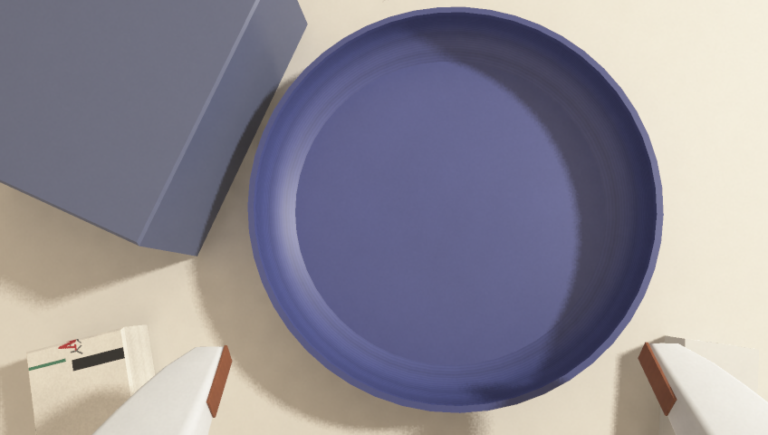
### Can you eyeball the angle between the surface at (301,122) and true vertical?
42°

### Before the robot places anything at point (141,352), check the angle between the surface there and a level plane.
90°

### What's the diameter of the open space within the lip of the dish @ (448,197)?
128 millimetres

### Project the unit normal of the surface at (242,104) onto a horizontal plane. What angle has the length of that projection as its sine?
90°

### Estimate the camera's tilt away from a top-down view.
10°

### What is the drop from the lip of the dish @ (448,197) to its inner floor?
16 millimetres

